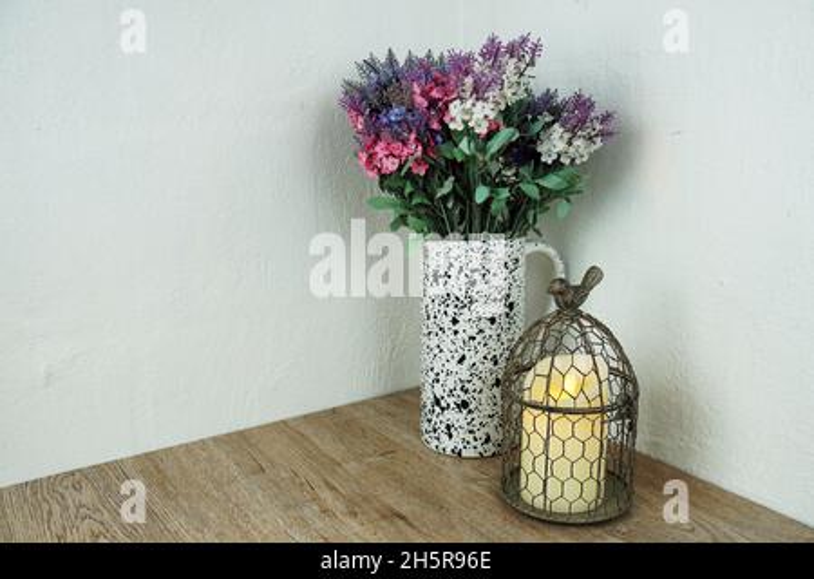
pixel (x=389, y=256) camera distance: 1.333m
depth to the wire birdcage lantern: 0.998m
the birdcage metal base ring distance to camera: 1.018m
depth reading for the lit candle at (x=565, y=435): 1.007m
the black speckled vase camera range: 1.133m
Euclidean the wire birdcage lantern at (x=568, y=415)–the black speckled vase at (x=471, y=339): 0.175m
